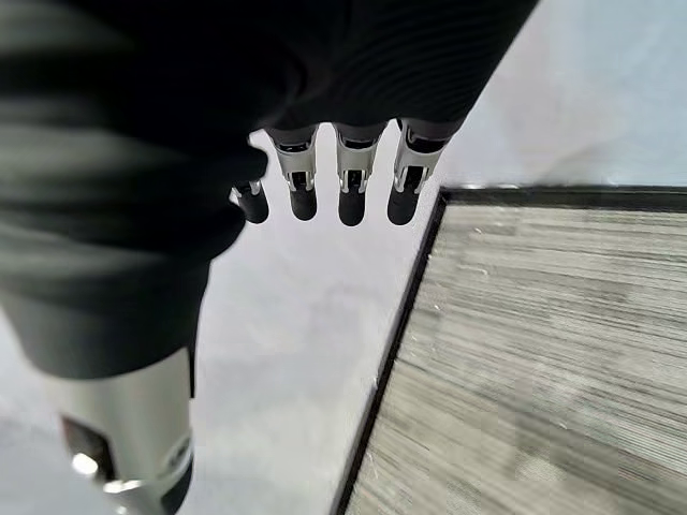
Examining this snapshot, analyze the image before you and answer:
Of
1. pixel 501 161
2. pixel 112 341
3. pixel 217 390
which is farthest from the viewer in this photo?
pixel 501 161

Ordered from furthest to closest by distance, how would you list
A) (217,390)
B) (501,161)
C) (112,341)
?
(501,161)
(217,390)
(112,341)

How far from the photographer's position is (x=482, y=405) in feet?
2.04

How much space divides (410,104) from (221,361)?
435mm

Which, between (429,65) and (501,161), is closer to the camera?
(429,65)

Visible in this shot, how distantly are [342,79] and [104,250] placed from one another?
61mm

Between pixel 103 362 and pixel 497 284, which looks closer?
pixel 103 362

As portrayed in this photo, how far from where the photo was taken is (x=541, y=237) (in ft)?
2.15

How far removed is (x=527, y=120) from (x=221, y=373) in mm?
579

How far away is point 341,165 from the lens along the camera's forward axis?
0.511ft

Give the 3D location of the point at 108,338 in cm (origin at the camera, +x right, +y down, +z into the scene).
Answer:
(-3.9, 1.2, 6.1)

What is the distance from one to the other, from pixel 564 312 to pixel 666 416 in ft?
0.63

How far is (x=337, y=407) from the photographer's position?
651 mm

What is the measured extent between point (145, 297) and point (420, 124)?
0.09 metres

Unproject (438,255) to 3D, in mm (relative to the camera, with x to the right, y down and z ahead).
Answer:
(256, -40, 775)

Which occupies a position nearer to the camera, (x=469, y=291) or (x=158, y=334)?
(x=158, y=334)

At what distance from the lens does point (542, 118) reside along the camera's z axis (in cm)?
49.4

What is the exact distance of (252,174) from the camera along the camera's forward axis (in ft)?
0.25

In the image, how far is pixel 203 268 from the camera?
7.4 cm

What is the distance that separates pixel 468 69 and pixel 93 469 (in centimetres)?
12.6

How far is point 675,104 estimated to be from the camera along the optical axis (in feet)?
1.30

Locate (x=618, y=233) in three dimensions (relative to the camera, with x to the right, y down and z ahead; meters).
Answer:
(0.499, -0.068, 0.578)

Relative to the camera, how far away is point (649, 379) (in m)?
0.49
